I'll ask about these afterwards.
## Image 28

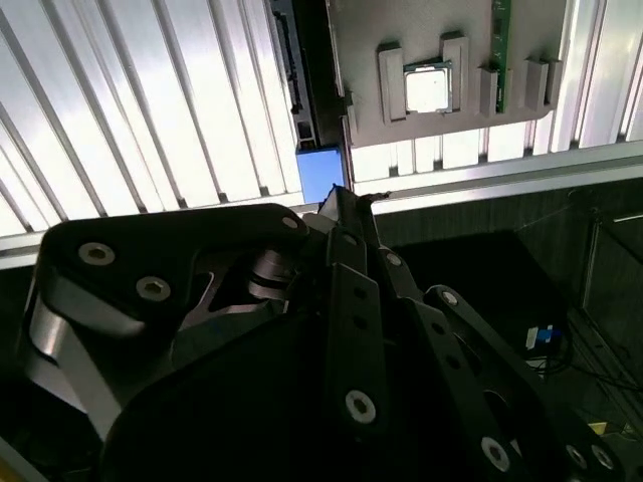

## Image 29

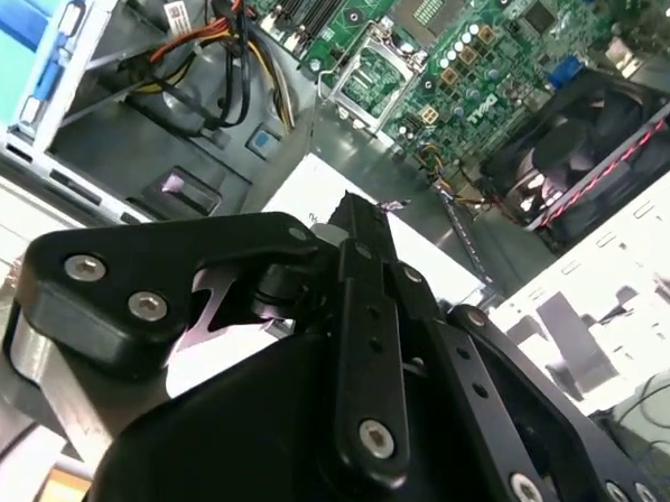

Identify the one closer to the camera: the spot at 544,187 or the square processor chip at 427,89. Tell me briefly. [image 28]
That's the square processor chip at 427,89.
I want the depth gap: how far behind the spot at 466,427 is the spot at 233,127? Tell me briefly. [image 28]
The spot at 233,127 is 0.269 m farther back.
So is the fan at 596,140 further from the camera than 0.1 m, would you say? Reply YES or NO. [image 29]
YES
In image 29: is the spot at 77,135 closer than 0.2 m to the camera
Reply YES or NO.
NO
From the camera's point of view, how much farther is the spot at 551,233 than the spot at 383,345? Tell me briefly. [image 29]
Around 0.166 m deeper.
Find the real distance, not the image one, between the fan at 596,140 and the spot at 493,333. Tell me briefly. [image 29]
approx 0.192 m
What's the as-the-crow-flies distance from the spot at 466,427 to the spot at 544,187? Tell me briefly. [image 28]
About 0.357 m.
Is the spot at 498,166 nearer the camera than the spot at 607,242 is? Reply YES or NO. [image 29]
NO
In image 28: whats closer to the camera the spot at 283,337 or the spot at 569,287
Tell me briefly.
That's the spot at 283,337.
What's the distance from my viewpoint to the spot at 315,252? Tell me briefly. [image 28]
It's roughly 0.116 m from the lens.
